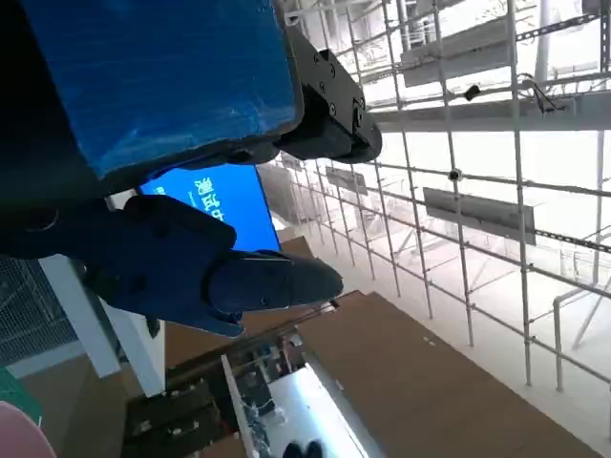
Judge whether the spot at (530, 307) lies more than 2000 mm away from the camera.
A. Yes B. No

A

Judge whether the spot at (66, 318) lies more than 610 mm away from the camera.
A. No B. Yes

B

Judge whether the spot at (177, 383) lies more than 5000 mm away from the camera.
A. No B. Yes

A

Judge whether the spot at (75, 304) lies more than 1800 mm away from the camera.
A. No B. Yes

A

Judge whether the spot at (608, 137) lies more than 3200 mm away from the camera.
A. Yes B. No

B

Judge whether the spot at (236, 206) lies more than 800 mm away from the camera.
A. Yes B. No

A

